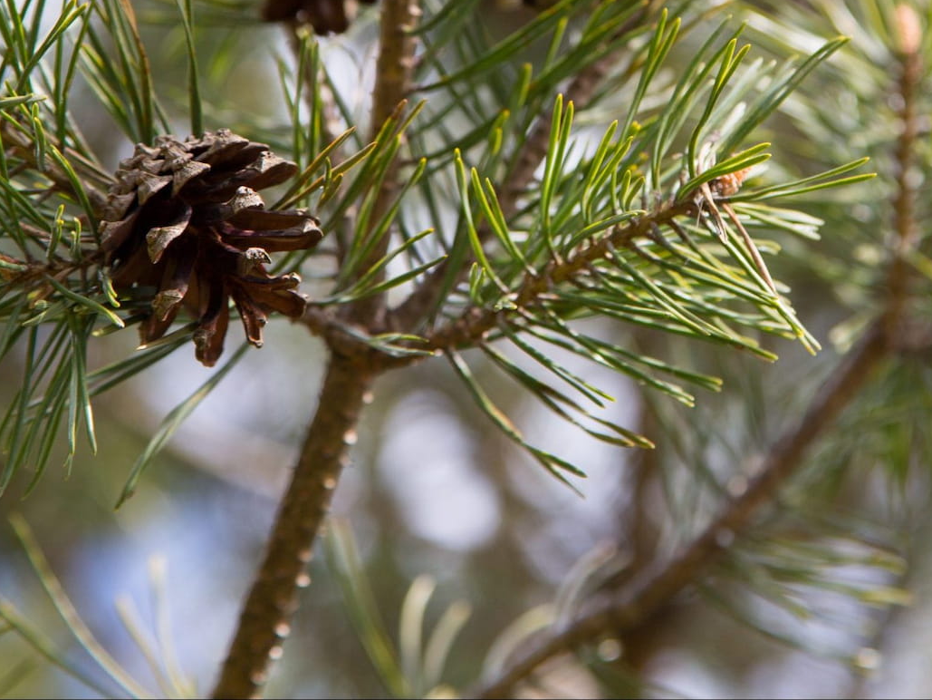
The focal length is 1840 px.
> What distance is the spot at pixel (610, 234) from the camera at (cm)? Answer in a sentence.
The camera is 38.5 centimetres from the spot at pixel (610, 234).
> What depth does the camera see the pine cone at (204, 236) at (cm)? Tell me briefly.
Maybe 35.6 centimetres.
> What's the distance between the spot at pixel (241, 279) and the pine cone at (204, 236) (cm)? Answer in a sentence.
I get 1.1 centimetres.
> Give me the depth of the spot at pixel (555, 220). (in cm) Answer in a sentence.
It's about 38.1 centimetres away.
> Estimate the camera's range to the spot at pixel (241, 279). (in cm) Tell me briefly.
Around 35.7 centimetres.
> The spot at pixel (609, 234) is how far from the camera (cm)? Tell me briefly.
Roughly 38.6 centimetres.
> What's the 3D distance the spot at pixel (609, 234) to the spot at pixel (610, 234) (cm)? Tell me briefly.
Roughly 0.1 centimetres.
